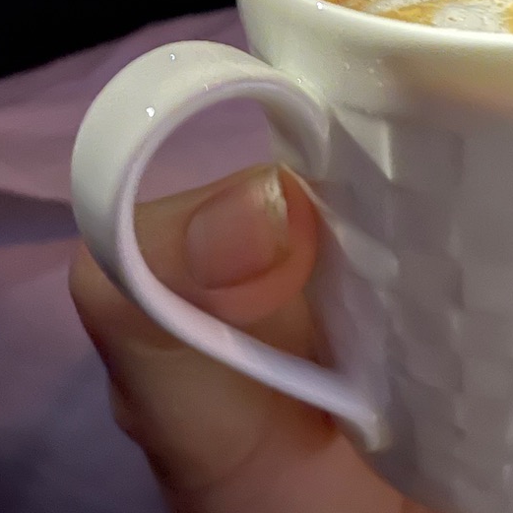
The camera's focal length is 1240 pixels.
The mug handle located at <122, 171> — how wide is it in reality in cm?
3.2
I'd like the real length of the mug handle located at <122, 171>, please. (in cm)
5.7
